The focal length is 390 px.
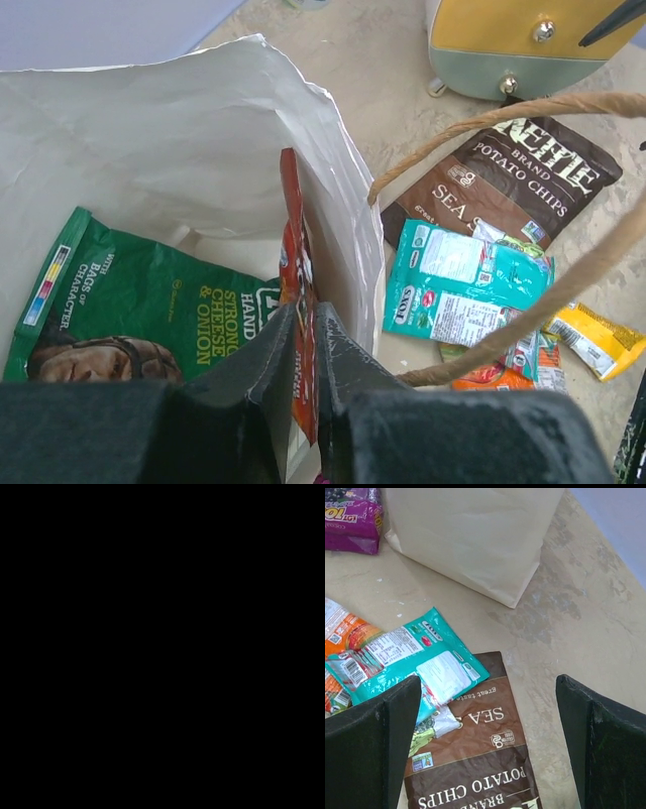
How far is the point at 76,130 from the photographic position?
0.24 metres

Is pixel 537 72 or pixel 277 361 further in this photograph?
pixel 537 72

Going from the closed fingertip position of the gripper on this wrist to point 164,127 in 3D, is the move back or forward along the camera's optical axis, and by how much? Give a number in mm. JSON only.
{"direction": "forward", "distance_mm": 98}

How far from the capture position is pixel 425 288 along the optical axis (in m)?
0.43

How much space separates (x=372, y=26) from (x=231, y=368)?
0.64 metres

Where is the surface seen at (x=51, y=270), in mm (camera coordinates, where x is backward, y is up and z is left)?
(-278, -18, 198)

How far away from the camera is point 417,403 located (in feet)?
0.11

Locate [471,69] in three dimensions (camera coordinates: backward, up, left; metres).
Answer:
(-0.485, 0.220, -0.178)

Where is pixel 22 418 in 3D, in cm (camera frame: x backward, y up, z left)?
(-3.1, -1.4, 2.4)

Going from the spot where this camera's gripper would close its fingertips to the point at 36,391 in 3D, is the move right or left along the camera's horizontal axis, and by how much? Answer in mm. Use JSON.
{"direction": "left", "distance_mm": 16}

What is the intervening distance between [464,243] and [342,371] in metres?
0.39

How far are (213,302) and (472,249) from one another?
11.06 inches

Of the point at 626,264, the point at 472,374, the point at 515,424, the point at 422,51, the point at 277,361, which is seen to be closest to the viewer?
the point at 515,424

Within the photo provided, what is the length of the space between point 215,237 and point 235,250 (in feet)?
0.09

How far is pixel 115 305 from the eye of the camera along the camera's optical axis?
1.040ft

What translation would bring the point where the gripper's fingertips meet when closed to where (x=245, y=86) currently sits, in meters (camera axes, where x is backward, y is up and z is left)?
(-0.054, 0.107, 0.034)

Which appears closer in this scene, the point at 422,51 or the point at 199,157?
the point at 199,157

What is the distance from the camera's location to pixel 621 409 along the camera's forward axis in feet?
1.36

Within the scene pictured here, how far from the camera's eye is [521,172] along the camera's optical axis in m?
0.48

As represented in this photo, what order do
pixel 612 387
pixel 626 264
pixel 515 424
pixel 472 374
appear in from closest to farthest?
1. pixel 515 424
2. pixel 472 374
3. pixel 612 387
4. pixel 626 264

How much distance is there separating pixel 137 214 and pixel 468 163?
0.39 metres

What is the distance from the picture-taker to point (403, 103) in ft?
1.81

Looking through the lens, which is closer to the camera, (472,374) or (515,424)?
(515,424)

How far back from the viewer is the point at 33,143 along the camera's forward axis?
0.23m

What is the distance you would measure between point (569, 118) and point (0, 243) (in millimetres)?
658

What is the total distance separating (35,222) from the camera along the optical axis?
0.855ft

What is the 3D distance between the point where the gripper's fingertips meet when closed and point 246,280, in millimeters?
261
